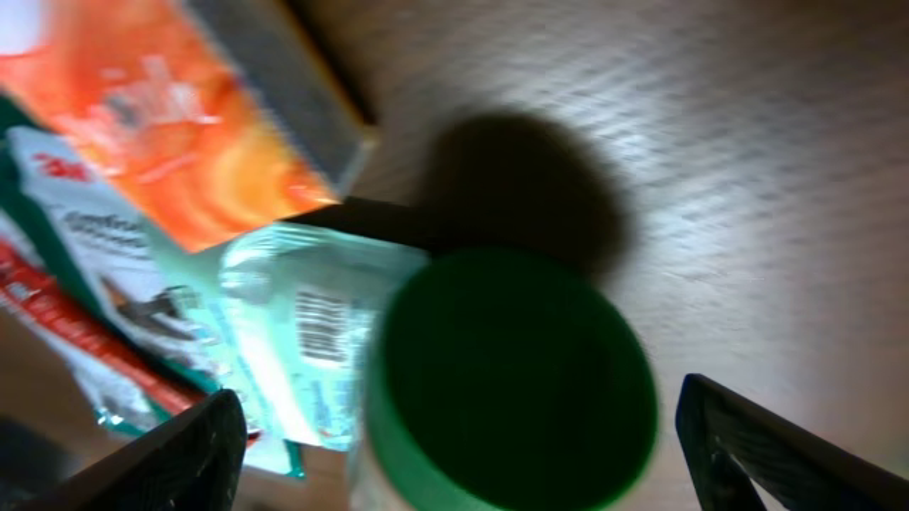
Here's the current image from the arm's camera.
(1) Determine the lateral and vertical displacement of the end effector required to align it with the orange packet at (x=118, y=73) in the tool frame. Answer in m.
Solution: Shift 0.057 meters to the left and 0.067 meters up.
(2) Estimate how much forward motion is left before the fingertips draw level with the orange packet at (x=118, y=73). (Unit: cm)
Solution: About 1.2 centimeters.
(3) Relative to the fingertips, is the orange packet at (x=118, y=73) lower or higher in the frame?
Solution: In the frame, the orange packet at (x=118, y=73) appears higher than the fingertips.
